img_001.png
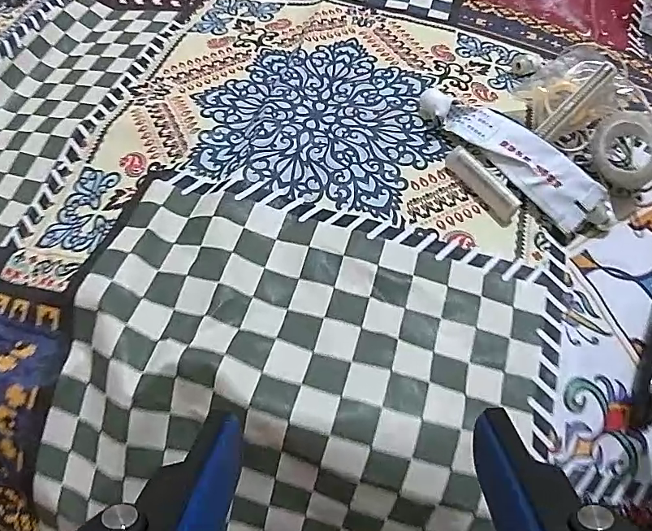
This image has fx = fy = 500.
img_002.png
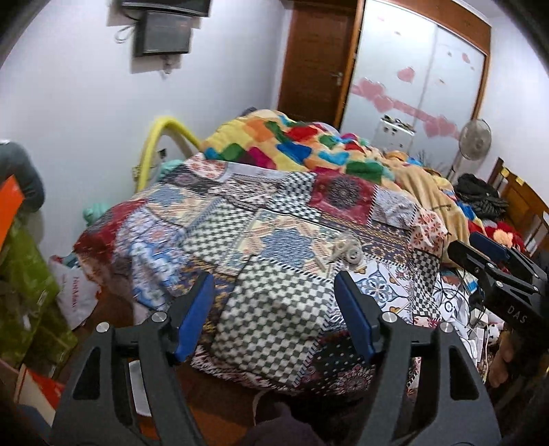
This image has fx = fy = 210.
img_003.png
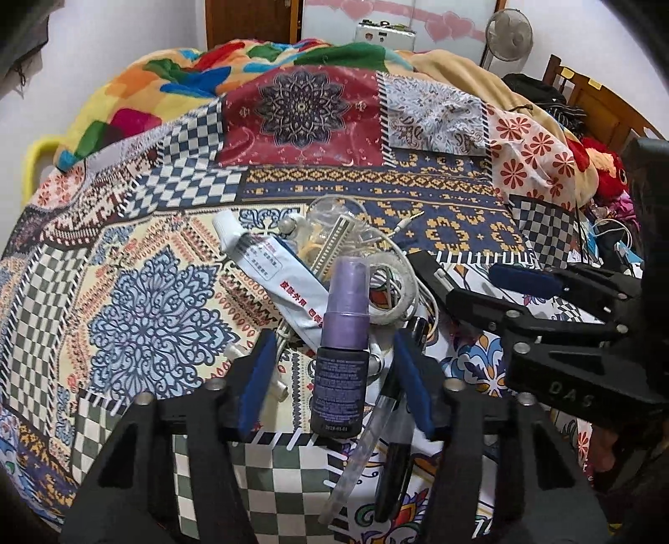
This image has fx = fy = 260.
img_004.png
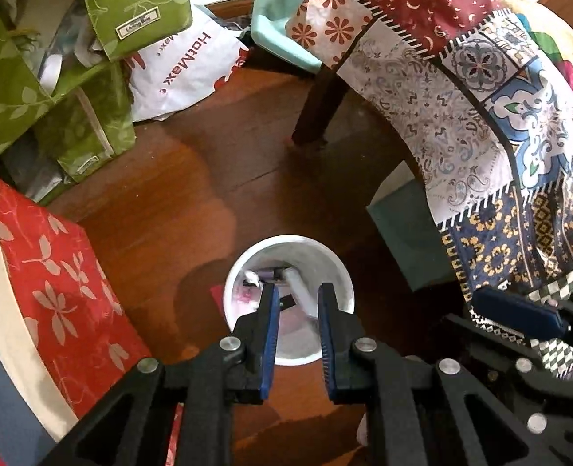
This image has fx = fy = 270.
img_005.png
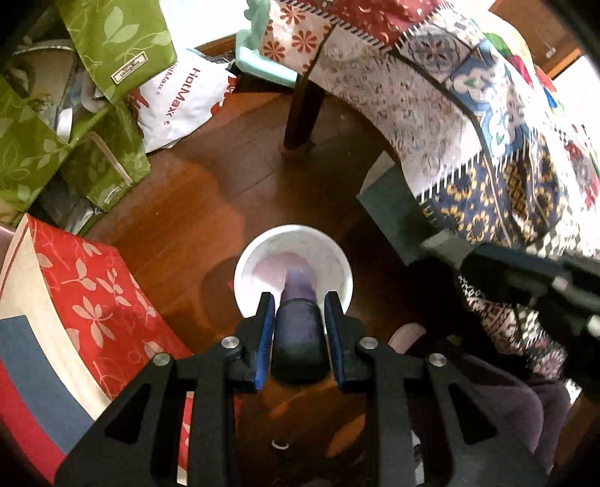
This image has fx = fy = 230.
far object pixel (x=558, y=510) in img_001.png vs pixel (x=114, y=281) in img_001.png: pixel (x=114, y=281) in img_001.png
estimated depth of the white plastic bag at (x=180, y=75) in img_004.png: 51.9 centimeters
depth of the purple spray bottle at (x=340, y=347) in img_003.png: 11.2 centimeters
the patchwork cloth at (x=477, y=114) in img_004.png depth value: 21.1 centimeters
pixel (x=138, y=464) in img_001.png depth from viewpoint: 17.1 centimeters
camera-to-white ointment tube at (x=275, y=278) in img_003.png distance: 12.9 centimeters
